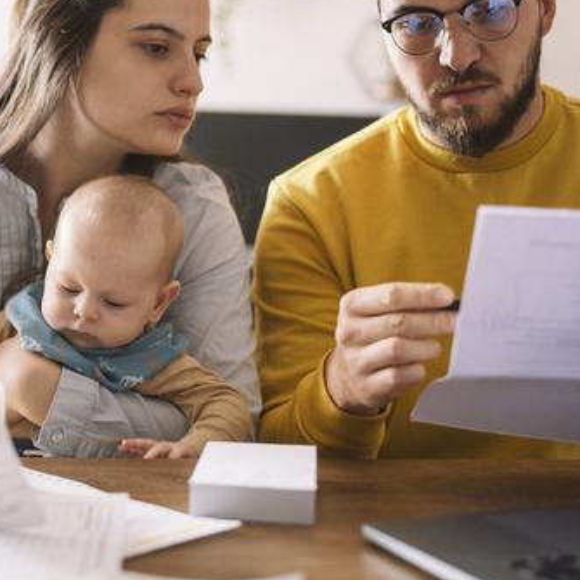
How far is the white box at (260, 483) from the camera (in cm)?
94.3
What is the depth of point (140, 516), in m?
0.916
